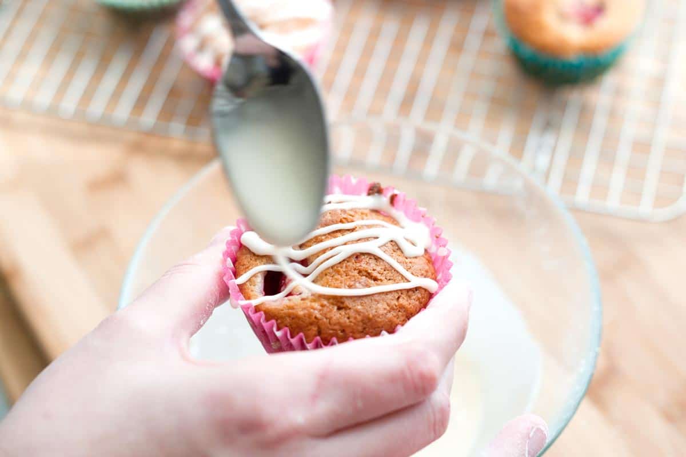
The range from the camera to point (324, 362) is 0.27 meters.
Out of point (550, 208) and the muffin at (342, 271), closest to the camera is the muffin at (342, 271).
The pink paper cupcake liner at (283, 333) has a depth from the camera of 0.31 meters.
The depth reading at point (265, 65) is 0.31 meters.
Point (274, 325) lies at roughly 0.31 meters from the camera.
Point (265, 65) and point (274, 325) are 0.08 meters apart.
